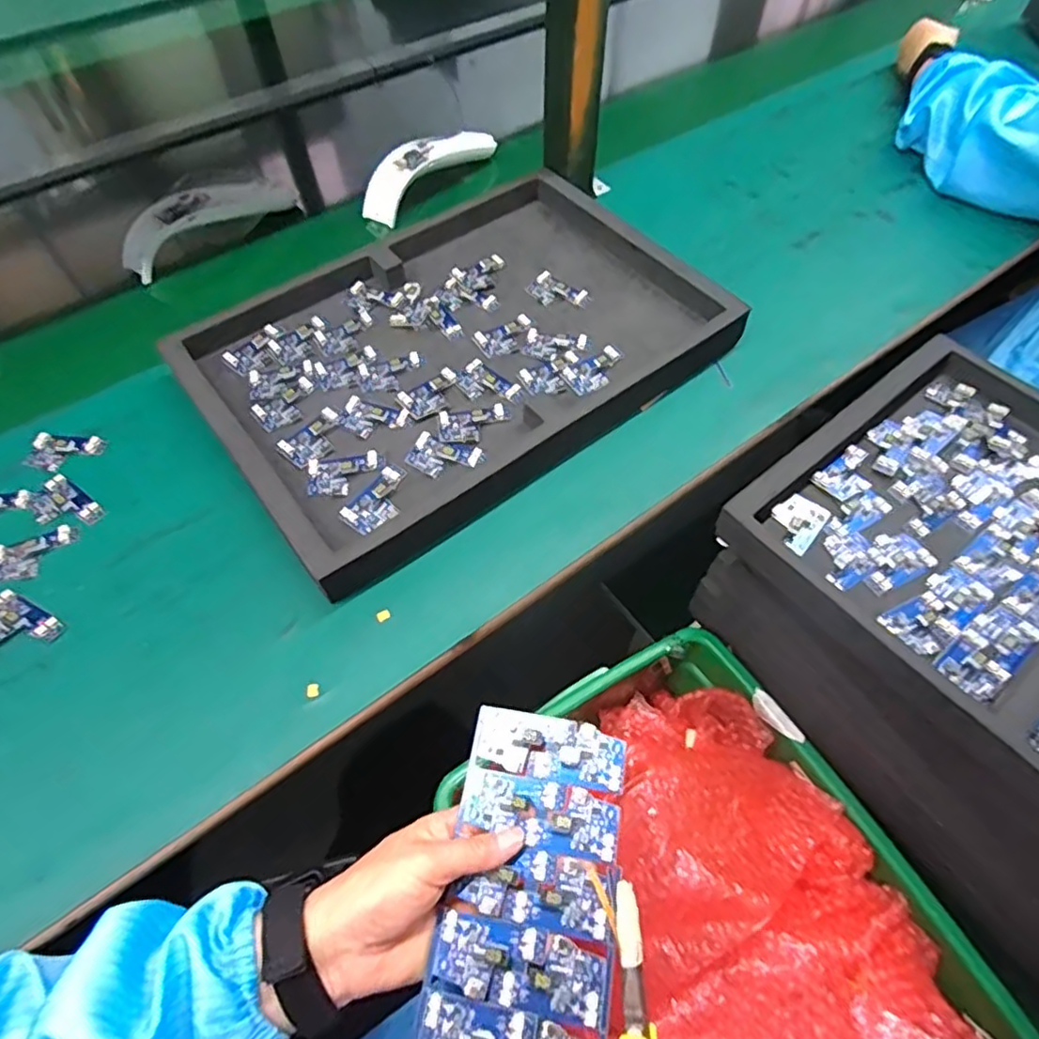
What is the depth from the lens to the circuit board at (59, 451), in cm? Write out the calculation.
Opposite edges: (31, 443), (105, 449)
Physical size across the line of sight ≈ 6.1 cm
Size in the image = √((105 − 31)² + (449 − 443)²) = 74 px
Focal length ≈ 620 px
Distance from the camera = focal length × physical size ÷ size in the image = 620 × 6.1 ÷ 74 = 51.1 cm
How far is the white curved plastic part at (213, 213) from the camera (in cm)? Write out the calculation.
Opposite edges: (123, 268), (288, 187)
Physical size across the line of sight ≈ 19.5 cm
Size in the image = √((288 − 123)² + (268 − 187)²) = 184 px
Distance from the camera = focal length × physical size ÷ size in the image = 620 × 19.5 ÷ 184 = 65.7 cm
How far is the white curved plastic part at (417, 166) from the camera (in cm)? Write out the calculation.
Opposite edges: (364, 219), (485, 132)
Physical size across the line of sight ≈ 16.9 cm
Size in the image = √((485 − 364)² + (219 − 132)²) = 149 px
Distance from the camera = focal length × physical size ÷ size in the image = 620 × 16.9 ÷ 149 = 70.3 cm
